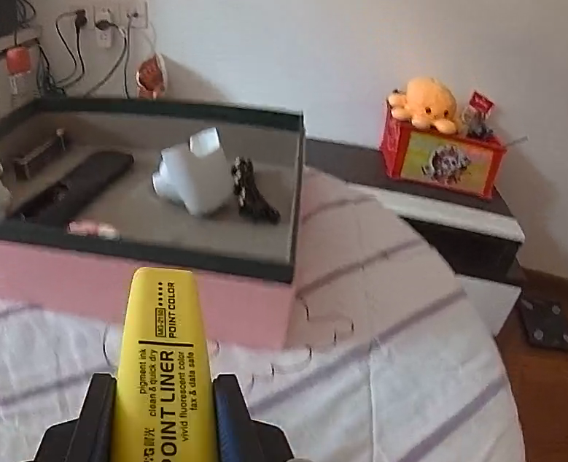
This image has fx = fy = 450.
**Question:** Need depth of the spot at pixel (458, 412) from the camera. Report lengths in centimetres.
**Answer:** Around 22 centimetres.

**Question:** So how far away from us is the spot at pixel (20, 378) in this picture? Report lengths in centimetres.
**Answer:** Around 20 centimetres.

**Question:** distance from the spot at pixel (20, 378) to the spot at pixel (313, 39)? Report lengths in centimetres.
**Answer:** Around 123 centimetres.

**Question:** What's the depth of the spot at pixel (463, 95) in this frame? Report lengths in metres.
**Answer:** Around 1.28 metres.

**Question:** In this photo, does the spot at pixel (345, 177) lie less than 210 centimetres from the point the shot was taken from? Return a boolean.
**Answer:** True

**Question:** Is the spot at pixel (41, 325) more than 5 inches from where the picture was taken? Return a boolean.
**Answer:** True

